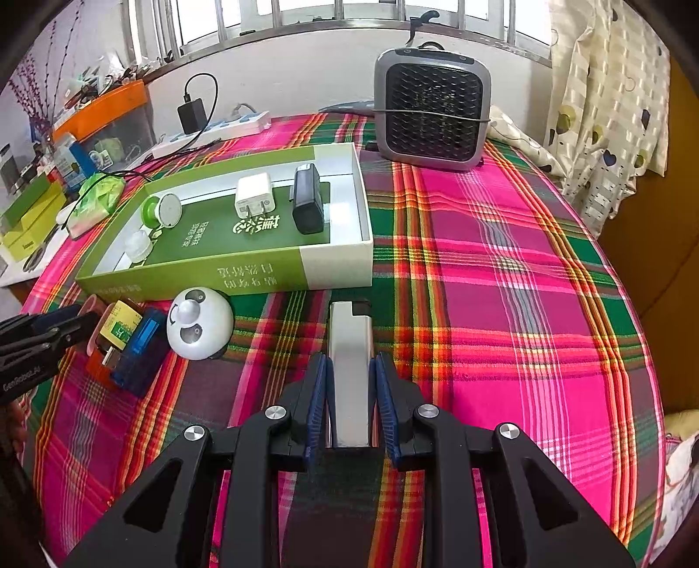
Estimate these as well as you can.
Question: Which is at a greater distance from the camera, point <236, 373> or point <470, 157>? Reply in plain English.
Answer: Farther: point <470, 157>

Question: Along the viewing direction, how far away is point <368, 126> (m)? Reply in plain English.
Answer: It's 0.365 m away.

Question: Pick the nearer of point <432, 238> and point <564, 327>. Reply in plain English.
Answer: Closer: point <564, 327>

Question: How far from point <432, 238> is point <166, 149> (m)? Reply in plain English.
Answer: They're about 0.523 m apart.

